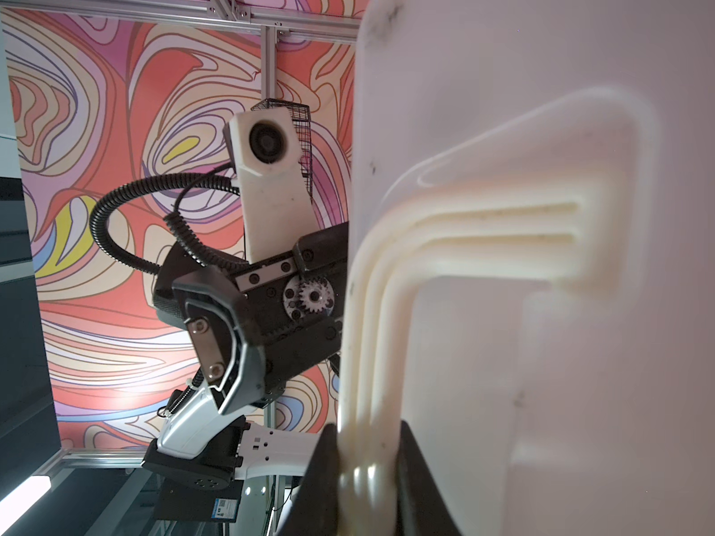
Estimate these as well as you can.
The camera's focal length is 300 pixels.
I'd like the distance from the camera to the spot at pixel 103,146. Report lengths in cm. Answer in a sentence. Looking through the camera, the spot at pixel 103,146 is about 70.0 centimeters away.
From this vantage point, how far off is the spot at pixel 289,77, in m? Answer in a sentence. The z-distance from the camera to the spot at pixel 289,77 is 0.704 meters.
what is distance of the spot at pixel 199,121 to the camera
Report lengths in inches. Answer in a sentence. From where the picture was taken, the spot at pixel 199,121 is about 27.8 inches away.
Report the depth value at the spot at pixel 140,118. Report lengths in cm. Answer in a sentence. From the lens, the spot at pixel 140,118 is about 69.7 centimeters away.
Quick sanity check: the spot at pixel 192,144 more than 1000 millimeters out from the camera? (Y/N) N
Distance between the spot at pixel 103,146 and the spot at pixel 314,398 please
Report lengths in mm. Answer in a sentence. The distance from the spot at pixel 103,146 to the spot at pixel 314,398 is 774 millimeters.
